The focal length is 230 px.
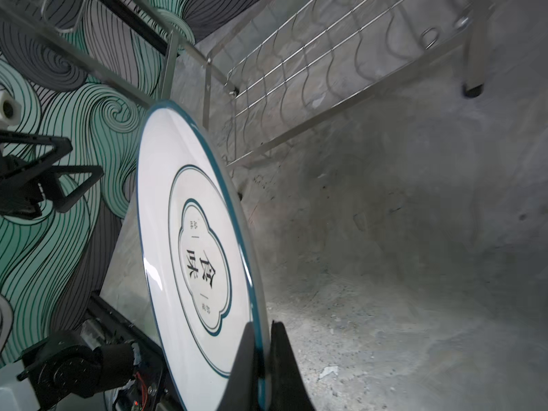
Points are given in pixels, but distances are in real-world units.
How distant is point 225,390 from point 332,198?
0.818 feet

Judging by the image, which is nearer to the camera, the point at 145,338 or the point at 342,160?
the point at 342,160

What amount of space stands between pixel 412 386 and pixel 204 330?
0.180 m

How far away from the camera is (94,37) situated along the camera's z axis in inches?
23.75

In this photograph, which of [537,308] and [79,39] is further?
[79,39]

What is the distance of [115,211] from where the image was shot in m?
0.657

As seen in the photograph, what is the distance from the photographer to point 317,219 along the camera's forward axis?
29.3cm

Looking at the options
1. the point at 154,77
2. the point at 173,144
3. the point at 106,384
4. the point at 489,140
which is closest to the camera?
the point at 173,144

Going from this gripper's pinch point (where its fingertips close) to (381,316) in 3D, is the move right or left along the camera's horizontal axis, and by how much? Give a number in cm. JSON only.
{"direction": "right", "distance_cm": 10.7}

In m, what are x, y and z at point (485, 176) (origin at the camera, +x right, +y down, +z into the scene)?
(0.186, -0.024, 0.212)

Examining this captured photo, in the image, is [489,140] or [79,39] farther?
[79,39]

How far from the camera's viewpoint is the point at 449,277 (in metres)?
0.207

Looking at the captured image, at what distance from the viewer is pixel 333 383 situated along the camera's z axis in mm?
234

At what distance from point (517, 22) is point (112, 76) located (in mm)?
418

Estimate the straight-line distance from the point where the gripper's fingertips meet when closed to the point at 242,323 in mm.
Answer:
24

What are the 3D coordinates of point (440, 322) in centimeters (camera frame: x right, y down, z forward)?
(13.9, 9.2, 20.3)

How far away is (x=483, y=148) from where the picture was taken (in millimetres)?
218

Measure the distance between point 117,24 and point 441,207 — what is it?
895 mm

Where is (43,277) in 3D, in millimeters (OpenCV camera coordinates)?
(-563, 163, 540)

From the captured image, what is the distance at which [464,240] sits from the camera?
20.9 centimetres

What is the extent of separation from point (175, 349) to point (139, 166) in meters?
0.142

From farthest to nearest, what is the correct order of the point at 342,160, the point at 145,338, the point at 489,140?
the point at 145,338, the point at 342,160, the point at 489,140

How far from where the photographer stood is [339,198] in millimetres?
284

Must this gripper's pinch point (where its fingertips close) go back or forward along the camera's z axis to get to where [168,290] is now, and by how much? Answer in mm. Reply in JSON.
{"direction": "forward", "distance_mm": 99}

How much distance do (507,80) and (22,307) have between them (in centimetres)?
91.3

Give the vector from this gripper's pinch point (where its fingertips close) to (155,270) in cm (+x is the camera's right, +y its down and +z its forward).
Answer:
(-10.0, 0.5, 10.8)

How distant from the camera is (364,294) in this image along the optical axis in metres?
0.240
